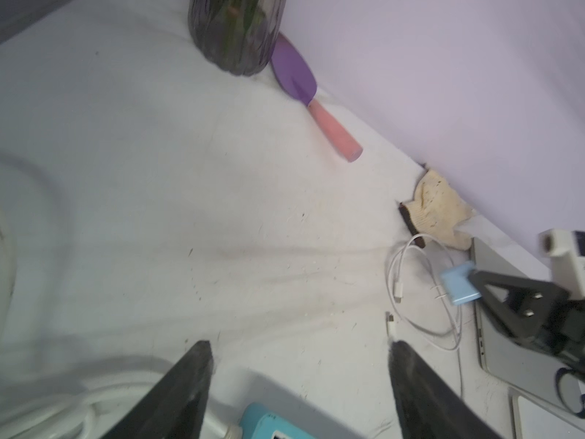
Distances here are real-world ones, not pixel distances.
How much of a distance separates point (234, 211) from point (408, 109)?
33.9 cm

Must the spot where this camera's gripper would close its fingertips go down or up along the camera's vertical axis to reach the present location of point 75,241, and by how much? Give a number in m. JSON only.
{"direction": "up", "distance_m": 0.034}

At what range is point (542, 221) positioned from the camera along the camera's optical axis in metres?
0.505

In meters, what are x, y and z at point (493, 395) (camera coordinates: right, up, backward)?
(0.295, -0.241, -0.346)

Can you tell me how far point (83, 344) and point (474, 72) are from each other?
1.703ft

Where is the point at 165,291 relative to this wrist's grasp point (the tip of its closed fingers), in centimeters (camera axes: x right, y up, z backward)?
(-10.9, -0.6, -11.2)

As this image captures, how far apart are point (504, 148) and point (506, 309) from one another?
0.934 ft

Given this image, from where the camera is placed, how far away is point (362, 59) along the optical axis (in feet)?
1.206

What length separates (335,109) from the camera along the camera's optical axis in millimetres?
400

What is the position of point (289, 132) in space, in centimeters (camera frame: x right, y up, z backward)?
(-0.3, 11.0, -33.2)

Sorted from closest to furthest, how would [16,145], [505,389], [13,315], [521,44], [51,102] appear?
[13,315], [16,145], [51,102], [521,44], [505,389]

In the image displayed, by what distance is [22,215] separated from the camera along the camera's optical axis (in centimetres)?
18.5

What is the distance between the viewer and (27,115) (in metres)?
0.207

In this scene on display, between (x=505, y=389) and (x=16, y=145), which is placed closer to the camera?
(x=16, y=145)

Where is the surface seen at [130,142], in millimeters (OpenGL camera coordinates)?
(-149, 67, -236)

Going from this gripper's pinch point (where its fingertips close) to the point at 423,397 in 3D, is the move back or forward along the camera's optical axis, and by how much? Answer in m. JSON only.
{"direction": "back", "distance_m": 0.026}

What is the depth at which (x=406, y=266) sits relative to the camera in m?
0.352

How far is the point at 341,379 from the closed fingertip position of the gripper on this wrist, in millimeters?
191

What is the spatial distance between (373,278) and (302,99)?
25.8 centimetres

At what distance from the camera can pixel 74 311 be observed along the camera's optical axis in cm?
18.0

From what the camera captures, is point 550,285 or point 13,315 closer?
point 13,315

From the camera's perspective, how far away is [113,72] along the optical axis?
0.824 feet

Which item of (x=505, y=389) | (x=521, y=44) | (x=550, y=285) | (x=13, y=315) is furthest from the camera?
(x=505, y=389)

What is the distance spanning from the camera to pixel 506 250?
519 mm

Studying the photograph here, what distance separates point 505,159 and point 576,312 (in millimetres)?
283

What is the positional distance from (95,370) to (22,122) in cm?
18.8
